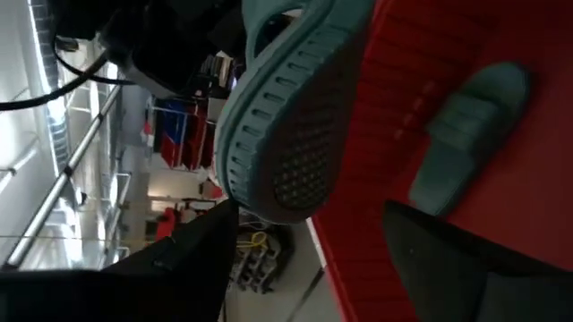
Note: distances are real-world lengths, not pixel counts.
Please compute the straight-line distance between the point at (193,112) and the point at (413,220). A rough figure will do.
approximately 5.97 m
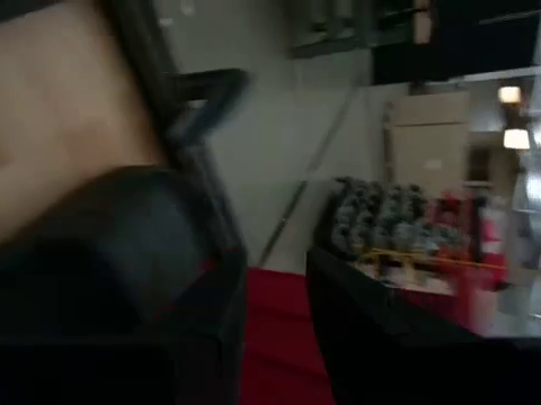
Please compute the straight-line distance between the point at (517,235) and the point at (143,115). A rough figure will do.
approximately 5.47 m
